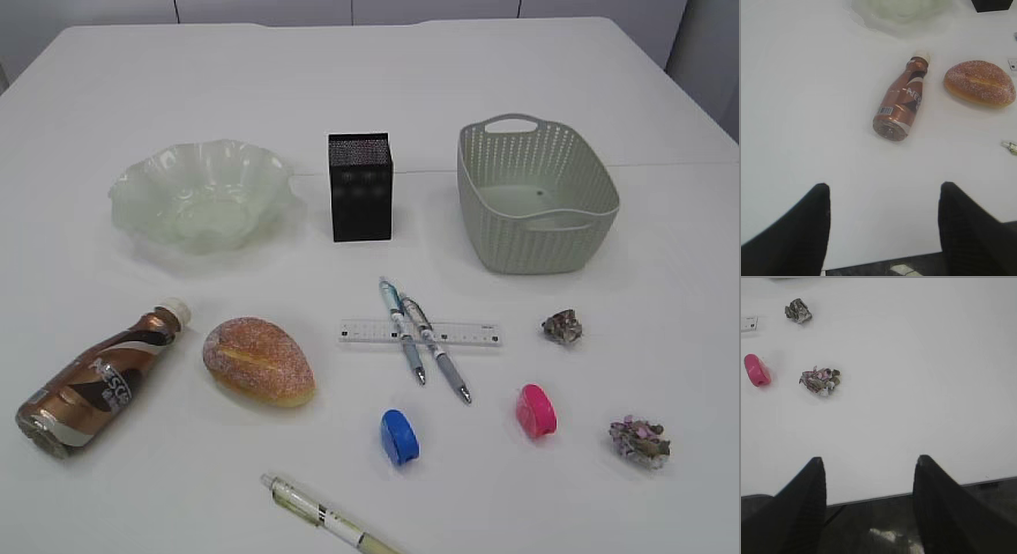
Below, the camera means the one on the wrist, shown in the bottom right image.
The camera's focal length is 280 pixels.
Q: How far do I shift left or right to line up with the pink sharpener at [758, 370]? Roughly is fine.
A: Measured sideways from the fingers, the position of the pink sharpener at [758, 370] is 14 cm left.
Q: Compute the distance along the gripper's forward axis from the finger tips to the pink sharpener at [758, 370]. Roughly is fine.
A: Measured along the approach axis, the fingertips are short of the pink sharpener at [758, 370] by 25 cm.
